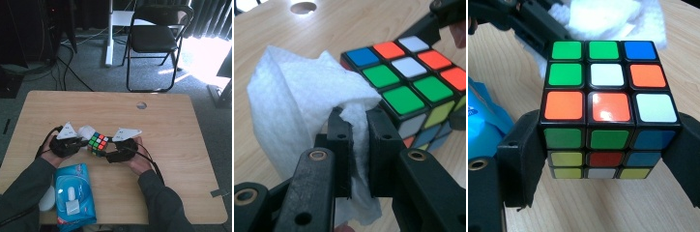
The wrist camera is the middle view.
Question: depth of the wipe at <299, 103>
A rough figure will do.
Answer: Around 9 centimeters

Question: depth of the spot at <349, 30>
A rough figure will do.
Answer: Around 34 centimeters

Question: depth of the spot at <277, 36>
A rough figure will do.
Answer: Around 33 centimeters

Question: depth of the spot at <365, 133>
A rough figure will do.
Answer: Around 9 centimeters

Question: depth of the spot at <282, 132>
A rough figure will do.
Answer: Around 9 centimeters

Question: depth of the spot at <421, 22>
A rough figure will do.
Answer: Around 14 centimeters

